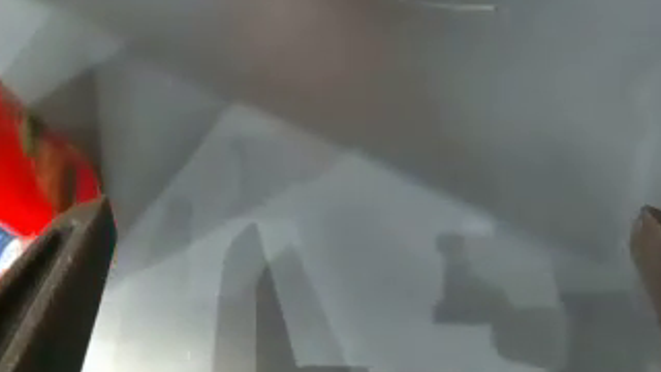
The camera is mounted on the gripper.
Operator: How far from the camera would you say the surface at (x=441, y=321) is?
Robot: The depth is 6.9 inches.
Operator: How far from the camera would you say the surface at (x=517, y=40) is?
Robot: The depth is 8.3 inches.
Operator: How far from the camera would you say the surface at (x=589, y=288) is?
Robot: The depth is 6.9 inches.
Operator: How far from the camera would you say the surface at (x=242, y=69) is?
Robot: The depth is 8.5 inches.
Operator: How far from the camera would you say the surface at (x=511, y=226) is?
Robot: The depth is 7.3 inches.
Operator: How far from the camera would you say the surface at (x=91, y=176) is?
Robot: The depth is 7.9 inches.
